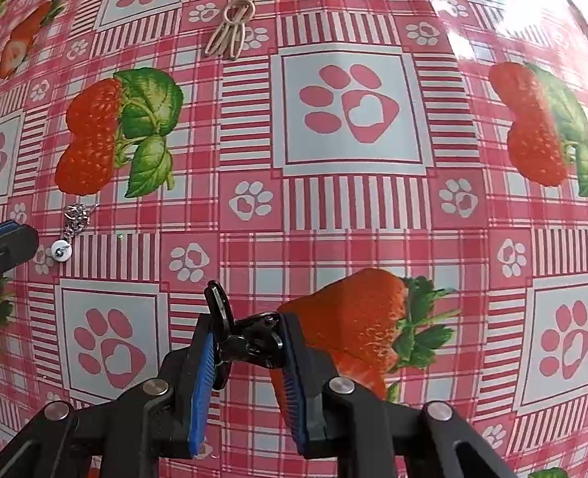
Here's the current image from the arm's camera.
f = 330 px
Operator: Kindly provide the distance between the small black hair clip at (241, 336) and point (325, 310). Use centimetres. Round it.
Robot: They're about 4 centimetres apart.
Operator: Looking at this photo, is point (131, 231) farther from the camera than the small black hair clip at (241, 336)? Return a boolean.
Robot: True
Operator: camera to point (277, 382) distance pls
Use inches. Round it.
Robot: Depth: 5 inches.
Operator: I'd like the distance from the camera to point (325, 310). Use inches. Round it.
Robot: Depth: 5 inches.
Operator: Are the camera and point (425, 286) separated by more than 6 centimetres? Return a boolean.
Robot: True
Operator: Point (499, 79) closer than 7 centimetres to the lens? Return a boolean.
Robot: False
